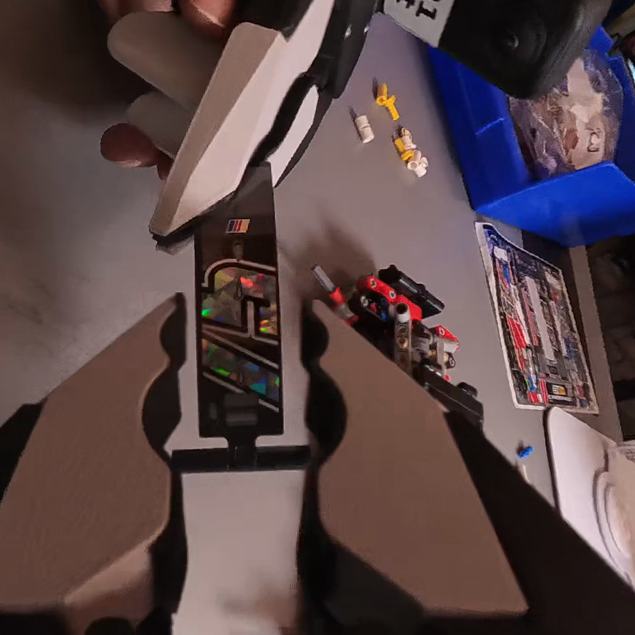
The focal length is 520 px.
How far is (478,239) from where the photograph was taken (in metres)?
0.471

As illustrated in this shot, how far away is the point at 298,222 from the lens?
0.944ft

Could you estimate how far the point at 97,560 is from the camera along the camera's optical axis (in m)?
0.062

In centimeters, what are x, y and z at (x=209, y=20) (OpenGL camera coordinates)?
(-3.4, 8.8, -15.8)

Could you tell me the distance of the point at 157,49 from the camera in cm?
15.8

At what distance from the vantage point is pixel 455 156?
0.490m

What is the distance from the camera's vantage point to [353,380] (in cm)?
10.2

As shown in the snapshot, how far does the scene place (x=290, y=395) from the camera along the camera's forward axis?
0.795 feet

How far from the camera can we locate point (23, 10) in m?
0.197

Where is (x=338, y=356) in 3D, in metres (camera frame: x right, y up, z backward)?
(0.003, -0.009, -0.110)

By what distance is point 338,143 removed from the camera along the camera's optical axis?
0.345m
